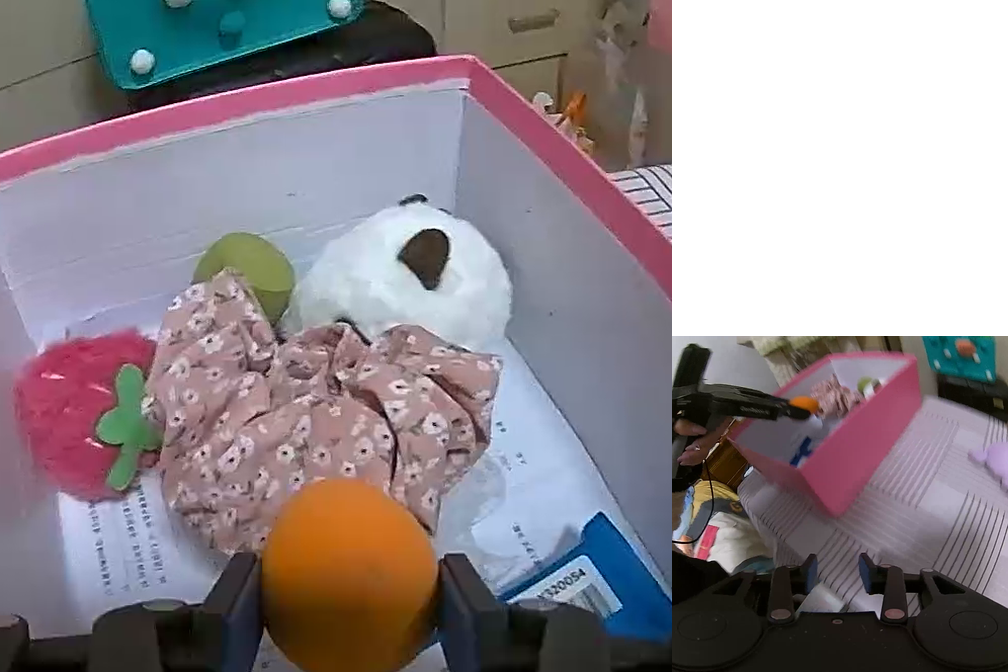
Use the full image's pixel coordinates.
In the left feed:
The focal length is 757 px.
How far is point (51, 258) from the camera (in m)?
0.279
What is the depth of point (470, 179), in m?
0.303
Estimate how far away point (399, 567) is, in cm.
14.2
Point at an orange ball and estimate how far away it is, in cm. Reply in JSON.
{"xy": [348, 579], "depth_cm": 14.1}
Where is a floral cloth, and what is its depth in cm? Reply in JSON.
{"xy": [310, 410], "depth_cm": 19.6}
